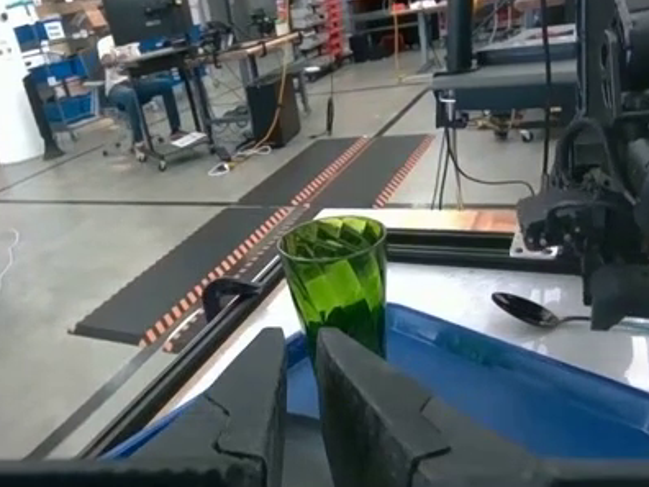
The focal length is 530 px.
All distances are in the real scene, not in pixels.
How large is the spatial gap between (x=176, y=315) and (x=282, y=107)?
112.53 inches

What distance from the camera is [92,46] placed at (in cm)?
530.3

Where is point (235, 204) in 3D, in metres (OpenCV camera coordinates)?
(-0.612, -0.265, 3.560)

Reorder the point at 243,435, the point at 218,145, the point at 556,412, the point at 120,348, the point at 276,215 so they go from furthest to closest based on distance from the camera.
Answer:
the point at 218,145
the point at 276,215
the point at 120,348
the point at 556,412
the point at 243,435

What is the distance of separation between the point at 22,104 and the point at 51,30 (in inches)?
32.81

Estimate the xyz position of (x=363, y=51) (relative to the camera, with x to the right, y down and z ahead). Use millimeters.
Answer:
(404, -2125, 6047)

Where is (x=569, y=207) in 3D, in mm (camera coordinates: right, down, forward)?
(203, -30, 476)

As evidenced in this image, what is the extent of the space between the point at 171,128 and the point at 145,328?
3.352 meters

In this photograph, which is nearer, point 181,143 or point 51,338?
point 51,338

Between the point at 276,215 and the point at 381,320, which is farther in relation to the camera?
the point at 276,215

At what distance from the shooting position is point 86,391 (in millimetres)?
1957

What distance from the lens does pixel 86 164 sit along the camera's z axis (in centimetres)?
523.4

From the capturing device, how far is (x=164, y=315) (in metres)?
2.384

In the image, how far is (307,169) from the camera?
156.32 inches

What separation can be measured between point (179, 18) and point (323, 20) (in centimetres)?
179.2

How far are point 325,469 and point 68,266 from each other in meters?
3.072

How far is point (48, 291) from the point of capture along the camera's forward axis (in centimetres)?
280.8

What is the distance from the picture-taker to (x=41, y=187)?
4.746m

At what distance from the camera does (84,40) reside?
5248 millimetres

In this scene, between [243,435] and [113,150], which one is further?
[113,150]

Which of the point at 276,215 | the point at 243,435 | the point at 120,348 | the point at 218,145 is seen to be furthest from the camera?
the point at 218,145

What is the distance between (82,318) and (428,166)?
234.9 centimetres

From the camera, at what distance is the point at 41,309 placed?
2616mm
